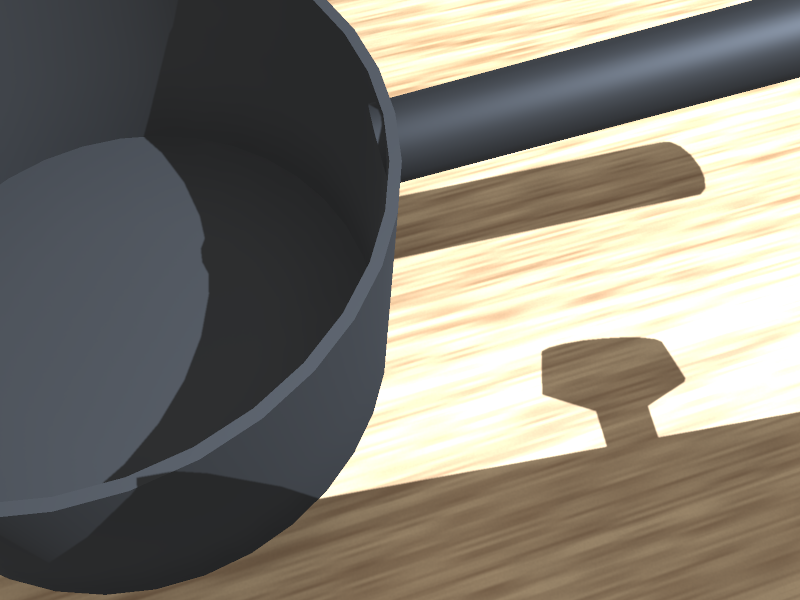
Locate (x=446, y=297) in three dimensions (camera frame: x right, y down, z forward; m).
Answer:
(0.016, -0.001, 0.310)

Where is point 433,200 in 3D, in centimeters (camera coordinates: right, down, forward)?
(1.2, -3.6, 32.8)

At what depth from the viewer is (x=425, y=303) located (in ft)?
1.012

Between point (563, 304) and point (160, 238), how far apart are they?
140mm

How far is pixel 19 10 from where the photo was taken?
275 mm

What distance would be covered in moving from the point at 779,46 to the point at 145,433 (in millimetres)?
208

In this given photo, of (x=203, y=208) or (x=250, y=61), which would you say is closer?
(x=250, y=61)

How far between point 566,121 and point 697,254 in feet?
0.383

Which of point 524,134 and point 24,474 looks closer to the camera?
point 524,134

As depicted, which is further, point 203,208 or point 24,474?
point 203,208

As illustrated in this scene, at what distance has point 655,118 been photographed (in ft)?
1.141

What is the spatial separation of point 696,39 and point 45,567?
205 mm

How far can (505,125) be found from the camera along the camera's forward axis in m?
0.225

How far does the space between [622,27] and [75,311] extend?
0.238 meters

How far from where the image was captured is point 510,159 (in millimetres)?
337

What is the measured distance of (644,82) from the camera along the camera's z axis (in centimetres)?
22.2

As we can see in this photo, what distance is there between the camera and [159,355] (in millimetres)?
293

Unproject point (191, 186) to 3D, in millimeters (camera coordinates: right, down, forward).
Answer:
(-74, -40, 324)

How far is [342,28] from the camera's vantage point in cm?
23.8

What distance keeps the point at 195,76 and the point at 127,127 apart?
4.0cm

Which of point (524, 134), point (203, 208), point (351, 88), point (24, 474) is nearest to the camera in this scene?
point (524, 134)

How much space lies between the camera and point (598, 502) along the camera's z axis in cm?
27.8

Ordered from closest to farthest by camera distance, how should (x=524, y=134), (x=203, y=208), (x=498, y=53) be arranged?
(x=524, y=134) → (x=203, y=208) → (x=498, y=53)
